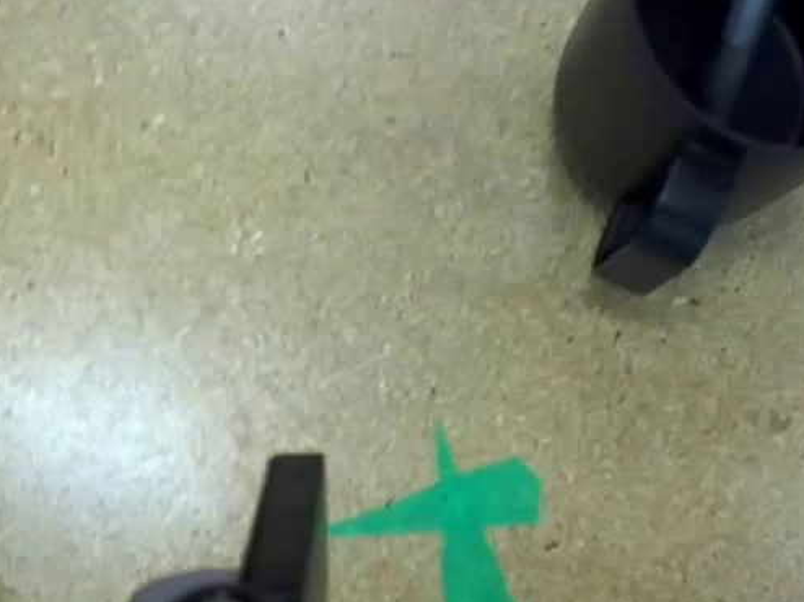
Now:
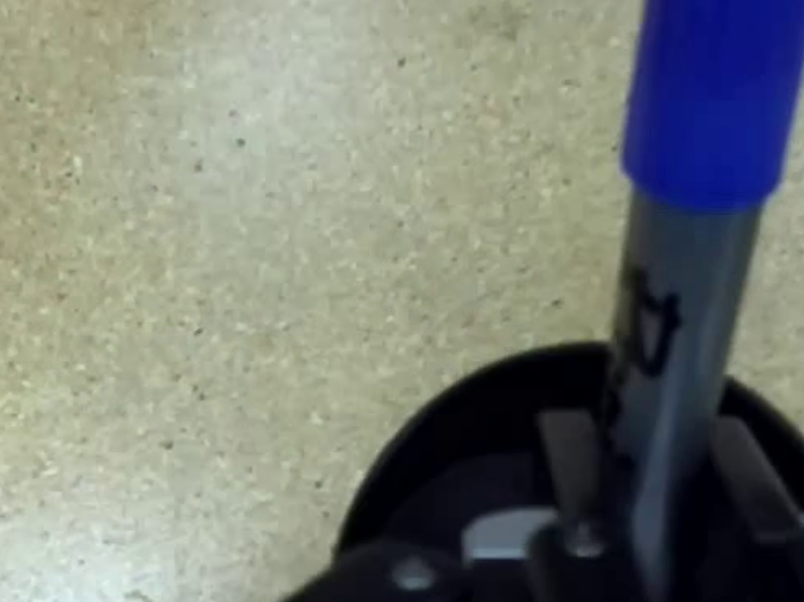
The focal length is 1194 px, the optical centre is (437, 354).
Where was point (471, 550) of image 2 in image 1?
on the gripper
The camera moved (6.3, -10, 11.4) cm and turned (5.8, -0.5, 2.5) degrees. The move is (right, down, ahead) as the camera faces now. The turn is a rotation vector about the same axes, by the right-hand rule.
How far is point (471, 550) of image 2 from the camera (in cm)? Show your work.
In image 1: it moves with the camera, so can't triangulate
Depth ≈ 13.7 cm
